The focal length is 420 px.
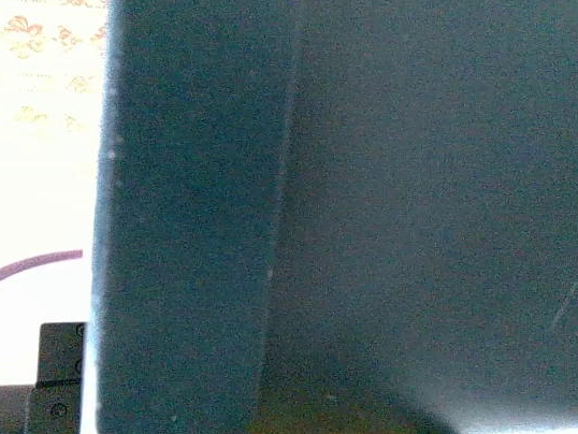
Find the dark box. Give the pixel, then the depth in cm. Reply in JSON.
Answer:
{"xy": [364, 188], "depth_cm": 4.6}

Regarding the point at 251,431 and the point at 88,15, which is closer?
the point at 251,431

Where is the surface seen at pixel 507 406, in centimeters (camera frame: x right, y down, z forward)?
(3.2, 2.8, 6.1)

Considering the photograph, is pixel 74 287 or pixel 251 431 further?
pixel 74 287

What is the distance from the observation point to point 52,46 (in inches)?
26.97

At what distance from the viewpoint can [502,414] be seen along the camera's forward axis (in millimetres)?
61

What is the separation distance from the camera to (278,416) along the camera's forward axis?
0.053 meters

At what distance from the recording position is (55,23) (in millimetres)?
685

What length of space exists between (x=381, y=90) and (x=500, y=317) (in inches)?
1.32

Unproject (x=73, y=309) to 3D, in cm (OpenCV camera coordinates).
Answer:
(-37.1, 16.0, 70.7)

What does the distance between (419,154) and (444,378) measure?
31 mm

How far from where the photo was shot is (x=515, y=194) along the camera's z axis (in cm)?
5.0

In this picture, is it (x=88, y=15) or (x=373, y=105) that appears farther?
(x=88, y=15)

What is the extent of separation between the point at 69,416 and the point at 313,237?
0.525 feet

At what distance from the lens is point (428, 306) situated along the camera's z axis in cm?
5.2

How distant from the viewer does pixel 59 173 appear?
27.40 inches

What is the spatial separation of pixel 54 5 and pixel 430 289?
0.829 m

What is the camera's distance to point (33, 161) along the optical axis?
684 mm
